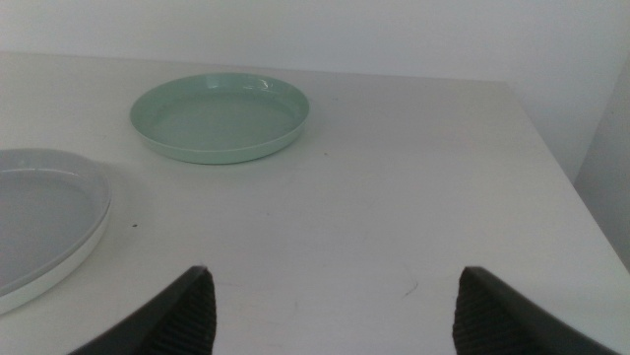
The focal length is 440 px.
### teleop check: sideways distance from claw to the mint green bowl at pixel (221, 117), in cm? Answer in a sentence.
Measured sideways from the fingers, the position of the mint green bowl at pixel (221, 117) is 11.0 cm to the left.

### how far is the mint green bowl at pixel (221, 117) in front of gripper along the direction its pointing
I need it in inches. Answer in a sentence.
Only counting the approach direction, the mint green bowl at pixel (221, 117) is forward of the fingertip plane by 14.9 in.

